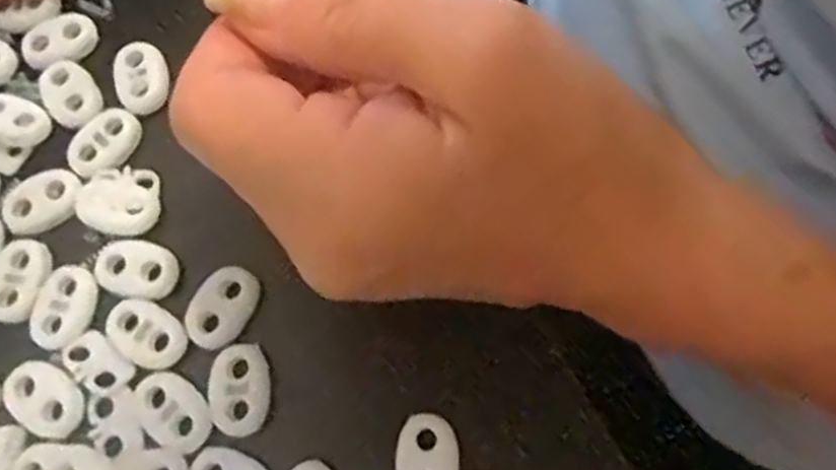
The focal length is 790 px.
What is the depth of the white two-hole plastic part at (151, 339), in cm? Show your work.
Endpoints: (111, 310), (181, 357)
Physical size ≈ 2.2 cm
Size in pixels = √((181 - 111)² + (357 - 310)²) = 84 px
Depth = focal length · physical size / size in pixels = 790 · 2.2 / 84 = 20.7 cm
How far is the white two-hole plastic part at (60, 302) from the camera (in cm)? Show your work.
Endpoints: (81, 266), (48, 350)
Physical size ≈ 2.4 cm
Size in pixels = √((81 - 48)² + (350 - 266)²) = 90 px
Depth = focal length · physical size / size in pixels = 790 · 2.4 / 90 = 21.1 cm
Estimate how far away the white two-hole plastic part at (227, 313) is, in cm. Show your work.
Endpoints: (247, 270), (197, 345)
Physical size ≈ 2.4 cm
Size in pixels = √((247 - 197)² + (345 - 270)²) = 90 px
Depth = focal length · physical size / size in pixels = 790 · 2.4 / 90 = 21.1 cm
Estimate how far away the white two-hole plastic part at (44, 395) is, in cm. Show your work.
Endpoints: (14, 368), (74, 430)
Physical size ≈ 2.2 cm
Size in pixels = √((74 - 14)² + (430 - 368)²) = 86 px
Depth = focal length · physical size / size in pixels = 790 · 2.2 / 86 = 20.2 cm
